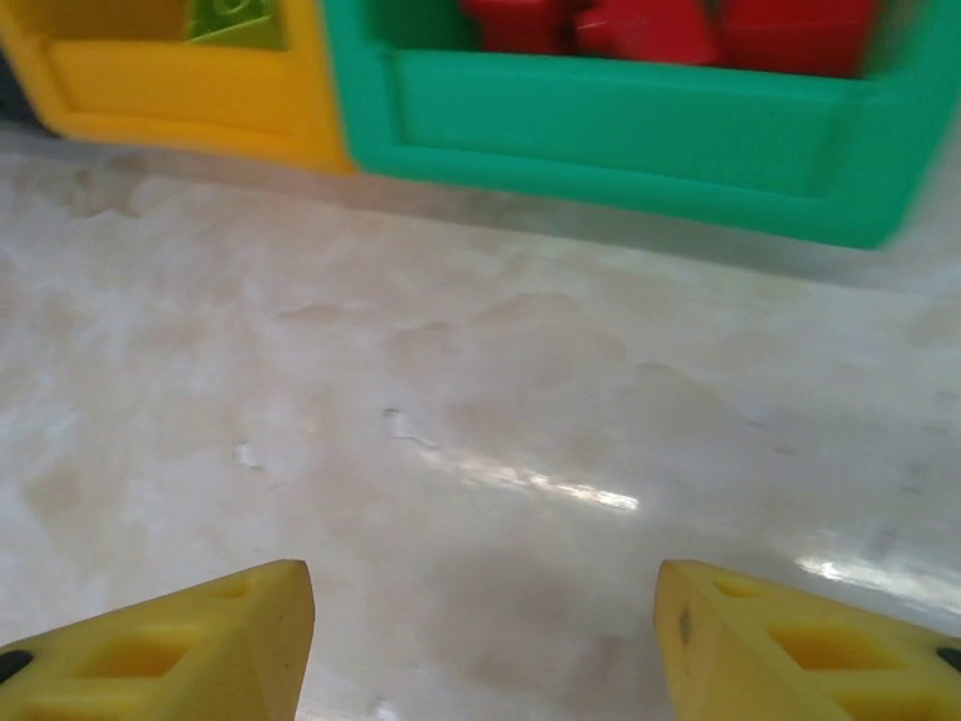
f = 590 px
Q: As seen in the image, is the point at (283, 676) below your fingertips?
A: Yes
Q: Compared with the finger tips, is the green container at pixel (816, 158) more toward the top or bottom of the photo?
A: Top
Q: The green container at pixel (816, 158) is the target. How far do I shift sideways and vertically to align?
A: 6.0 centimetres right, 6.0 centimetres up
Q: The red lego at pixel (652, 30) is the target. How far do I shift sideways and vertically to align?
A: 3.6 centimetres right, 8.3 centimetres up
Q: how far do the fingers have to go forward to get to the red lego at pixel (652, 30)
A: About 7.5 centimetres
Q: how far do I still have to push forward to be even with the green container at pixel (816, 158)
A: About 4.3 centimetres
